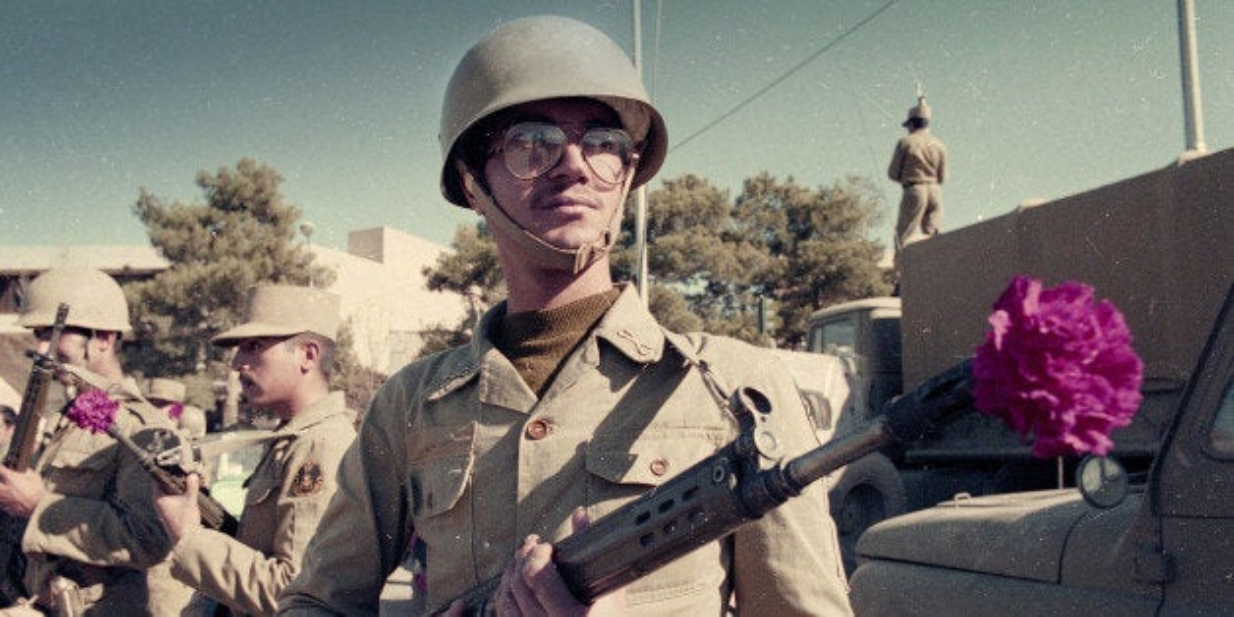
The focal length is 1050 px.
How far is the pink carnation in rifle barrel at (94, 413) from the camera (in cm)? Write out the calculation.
Edge pixels: (64, 410), (118, 410)
Physical size: about 17.5 cm
Size in the image = 118 - 64 = 54 px
Depth = focal length * physical size / size in the image = 1050 * 17.5 / 54 = 340.3 cm
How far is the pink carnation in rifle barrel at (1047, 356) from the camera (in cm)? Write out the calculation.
Edge pixels: (1062, 282), (1062, 457)
Physical size: about 15.3 cm
Size in the image = 457 - 282 = 175 px
Depth = focal length * physical size / size in the image = 1050 * 15.3 / 175 = 91.8 cm
